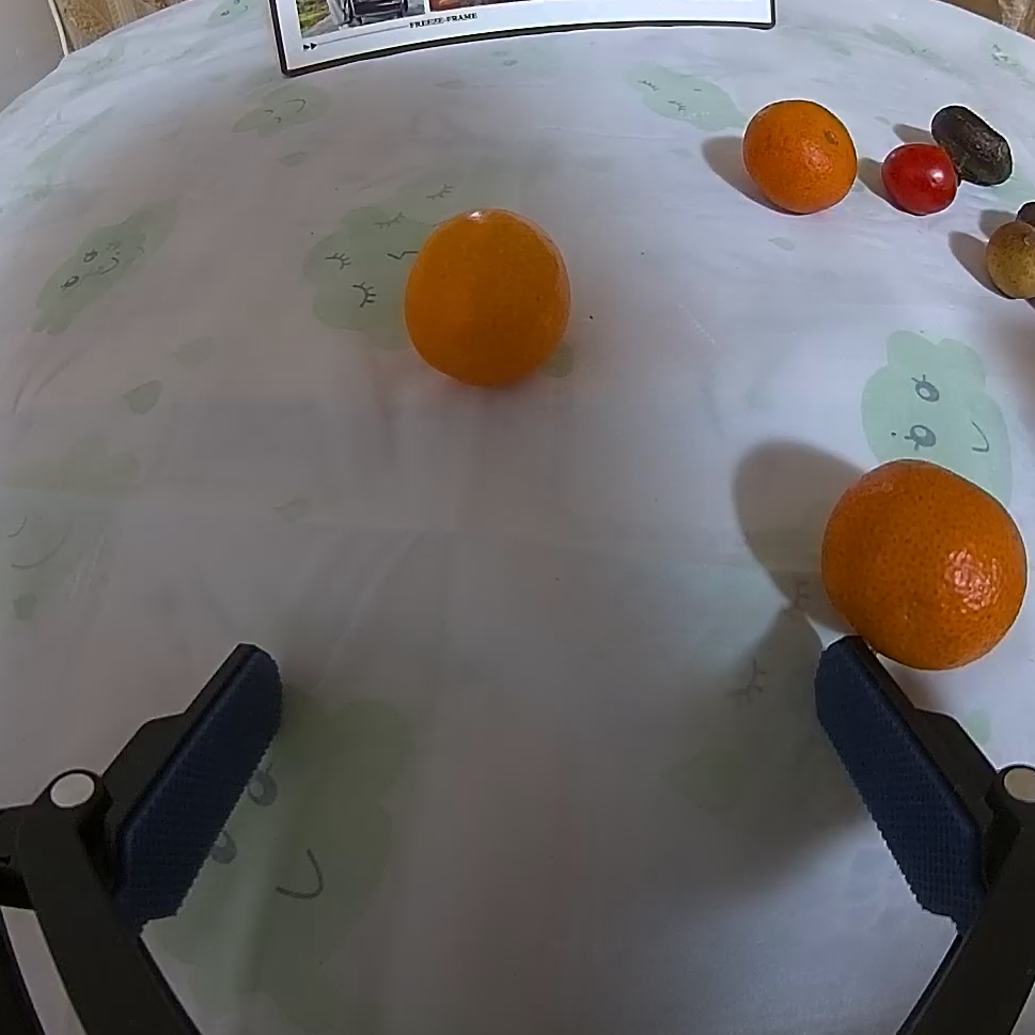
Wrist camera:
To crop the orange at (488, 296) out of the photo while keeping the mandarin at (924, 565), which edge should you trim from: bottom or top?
top

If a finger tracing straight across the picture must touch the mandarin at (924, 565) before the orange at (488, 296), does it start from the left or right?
right

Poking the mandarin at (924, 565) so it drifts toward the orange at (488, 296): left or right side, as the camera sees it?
right

